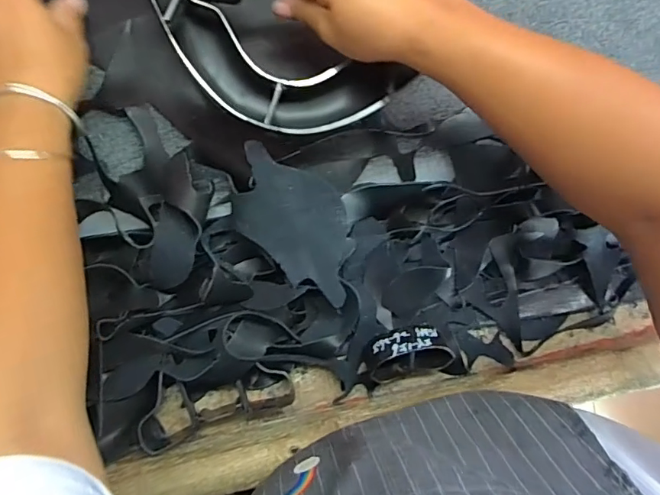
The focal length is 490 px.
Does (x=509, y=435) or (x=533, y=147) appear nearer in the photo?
(x=509, y=435)

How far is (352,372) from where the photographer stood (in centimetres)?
45.6

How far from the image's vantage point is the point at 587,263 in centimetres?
48.6

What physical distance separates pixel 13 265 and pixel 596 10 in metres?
0.558

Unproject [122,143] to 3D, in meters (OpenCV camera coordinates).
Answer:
(-0.178, -0.089, 0.418)

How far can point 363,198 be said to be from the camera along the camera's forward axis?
44.7 cm

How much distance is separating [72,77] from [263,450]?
1.080ft

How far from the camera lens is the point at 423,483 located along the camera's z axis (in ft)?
0.737

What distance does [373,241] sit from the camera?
463mm

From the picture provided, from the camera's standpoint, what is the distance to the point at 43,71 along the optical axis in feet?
1.087

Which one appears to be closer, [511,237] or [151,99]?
[151,99]

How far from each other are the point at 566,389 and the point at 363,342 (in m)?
0.196

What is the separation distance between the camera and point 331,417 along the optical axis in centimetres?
43.6

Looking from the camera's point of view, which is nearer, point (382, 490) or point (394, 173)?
point (382, 490)

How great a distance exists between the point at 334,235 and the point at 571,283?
25.5 centimetres

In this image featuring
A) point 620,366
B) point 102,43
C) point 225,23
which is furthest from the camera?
point 620,366

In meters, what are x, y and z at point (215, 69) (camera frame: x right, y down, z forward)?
(-0.093, -0.144, 0.392)

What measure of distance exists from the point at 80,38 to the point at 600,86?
0.360 m

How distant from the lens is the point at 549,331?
1.619 ft

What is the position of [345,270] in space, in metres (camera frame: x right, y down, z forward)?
(0.015, 0.022, 0.463)

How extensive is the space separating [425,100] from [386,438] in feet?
1.037

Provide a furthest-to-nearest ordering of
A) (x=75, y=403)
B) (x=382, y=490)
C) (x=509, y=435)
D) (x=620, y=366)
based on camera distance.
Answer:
1. (x=620, y=366)
2. (x=75, y=403)
3. (x=509, y=435)
4. (x=382, y=490)

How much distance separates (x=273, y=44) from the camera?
1.472 feet
